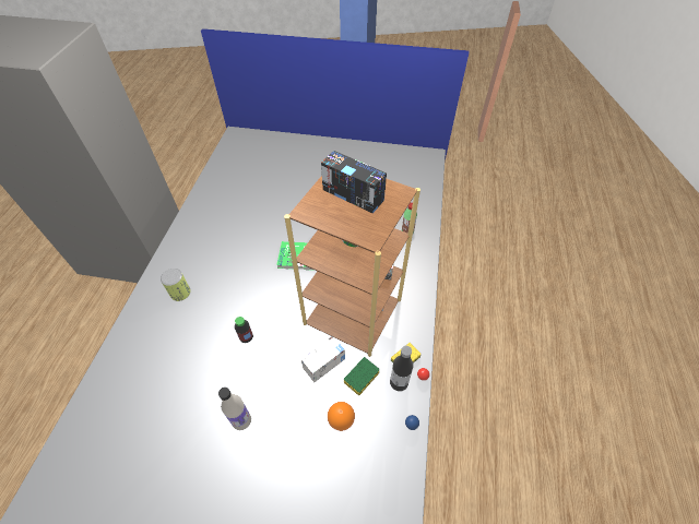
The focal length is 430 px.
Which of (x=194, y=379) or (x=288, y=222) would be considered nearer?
(x=288, y=222)

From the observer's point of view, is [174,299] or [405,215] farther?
[405,215]

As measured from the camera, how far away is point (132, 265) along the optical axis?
228.6cm

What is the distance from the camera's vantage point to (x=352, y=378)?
53.48 inches

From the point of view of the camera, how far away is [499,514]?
1.74m

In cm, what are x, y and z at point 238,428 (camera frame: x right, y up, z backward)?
(-33.0, -49.6, -127.8)

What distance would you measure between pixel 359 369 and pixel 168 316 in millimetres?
714

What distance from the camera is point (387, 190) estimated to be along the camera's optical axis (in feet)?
3.74

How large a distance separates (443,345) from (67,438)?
1614 mm

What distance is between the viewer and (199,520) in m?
1.15

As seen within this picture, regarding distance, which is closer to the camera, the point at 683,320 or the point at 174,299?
the point at 174,299

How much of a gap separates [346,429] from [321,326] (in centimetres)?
36.9

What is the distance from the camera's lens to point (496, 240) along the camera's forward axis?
2623mm

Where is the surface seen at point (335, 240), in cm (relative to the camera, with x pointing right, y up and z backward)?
(-4.0, 6.3, -126.9)

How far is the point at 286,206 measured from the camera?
6.127ft

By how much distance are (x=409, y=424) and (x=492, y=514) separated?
0.82 m

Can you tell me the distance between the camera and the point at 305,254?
1.24m
